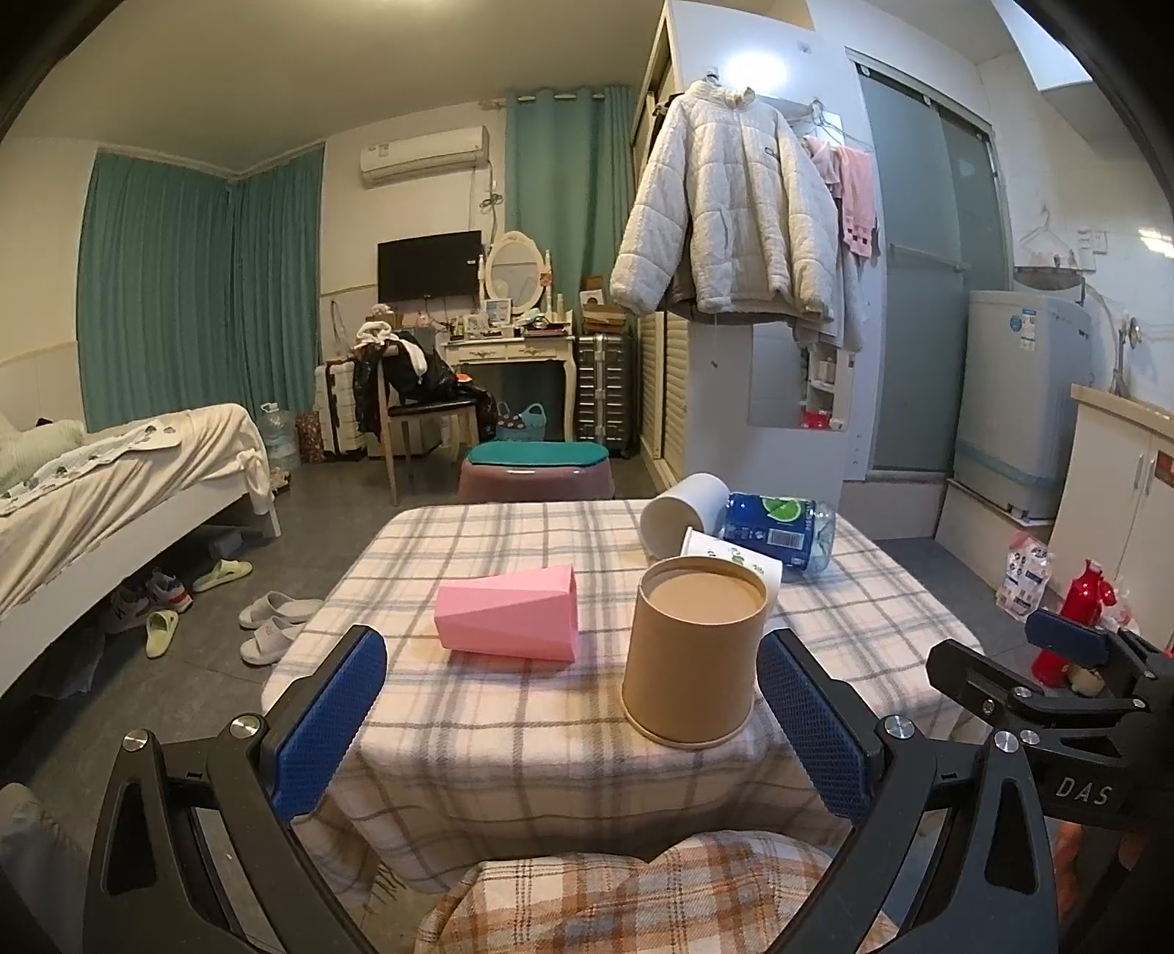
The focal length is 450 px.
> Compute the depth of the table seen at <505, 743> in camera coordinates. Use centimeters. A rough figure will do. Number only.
24
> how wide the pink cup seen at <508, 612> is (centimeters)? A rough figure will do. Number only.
6
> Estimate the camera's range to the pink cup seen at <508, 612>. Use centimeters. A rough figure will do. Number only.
29
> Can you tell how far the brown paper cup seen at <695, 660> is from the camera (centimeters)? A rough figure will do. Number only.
22
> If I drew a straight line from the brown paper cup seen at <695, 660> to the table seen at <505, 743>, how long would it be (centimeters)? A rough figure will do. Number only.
12
